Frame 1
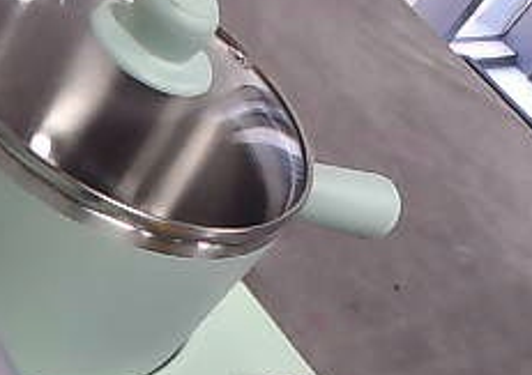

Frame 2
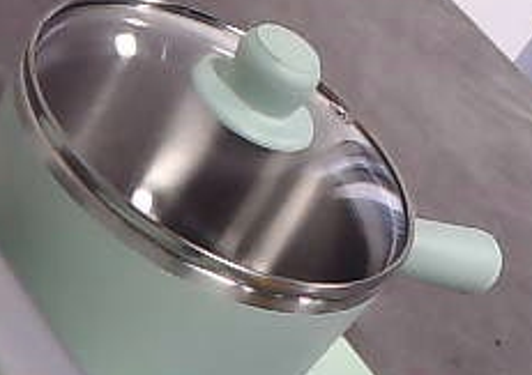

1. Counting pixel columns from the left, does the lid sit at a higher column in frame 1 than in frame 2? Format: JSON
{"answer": "no"}
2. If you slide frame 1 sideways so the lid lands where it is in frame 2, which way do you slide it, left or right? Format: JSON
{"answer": "right"}
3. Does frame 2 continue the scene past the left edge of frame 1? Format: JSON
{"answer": "yes"}
